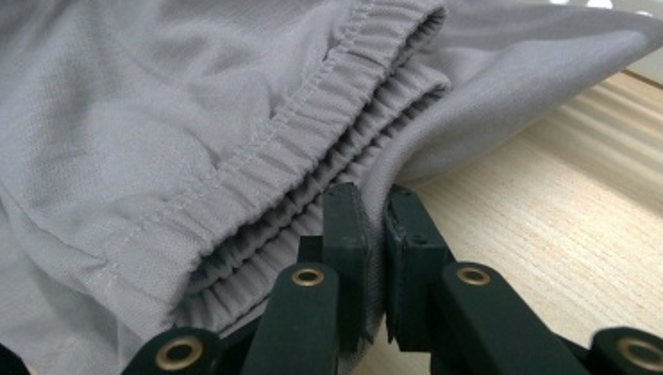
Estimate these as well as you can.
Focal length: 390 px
Depth to the spot at pixel [88, 202], please. 12.5 centimetres.
the depth at the spot at pixel [415, 234]? 7.8 centimetres.
Depth-wise, the spot at pixel [56, 79] or the spot at pixel [295, 140]: which comes first? The spot at pixel [295, 140].
Which is closer to the camera if you compare the spot at pixel [637, 215] and the spot at pixel [474, 281]? The spot at pixel [474, 281].
distance from camera to the spot at pixel [361, 302]? 7.5 centimetres.
how far away is the spot at pixel [637, 215] from the spot at pixel [361, 302] 11.5 centimetres.
